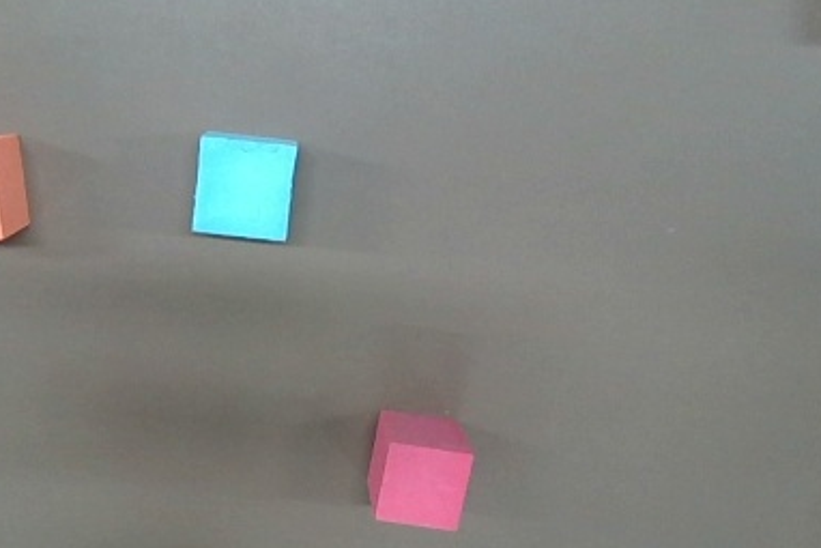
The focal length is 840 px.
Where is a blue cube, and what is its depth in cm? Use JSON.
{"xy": [246, 172], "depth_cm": 51.5}
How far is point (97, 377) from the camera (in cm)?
61.2
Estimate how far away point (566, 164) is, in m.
0.57
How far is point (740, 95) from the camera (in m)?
0.56
